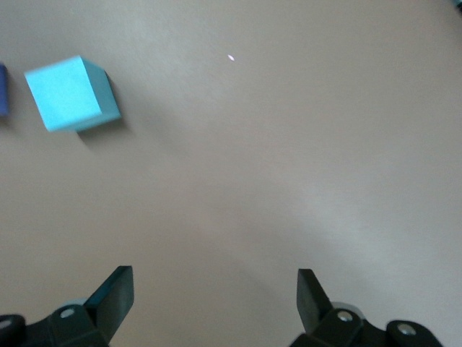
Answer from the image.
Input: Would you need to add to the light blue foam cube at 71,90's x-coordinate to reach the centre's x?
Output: Yes
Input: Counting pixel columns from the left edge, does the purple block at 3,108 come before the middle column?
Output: Yes
